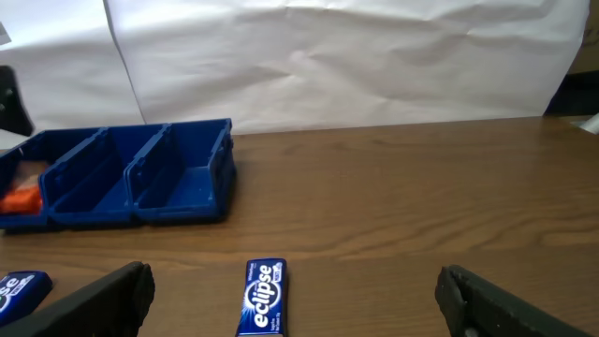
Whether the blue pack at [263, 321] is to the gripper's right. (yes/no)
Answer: No.
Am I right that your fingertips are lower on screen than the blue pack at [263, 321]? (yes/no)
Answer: No.
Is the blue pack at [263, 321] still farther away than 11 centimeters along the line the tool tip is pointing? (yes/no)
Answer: No.
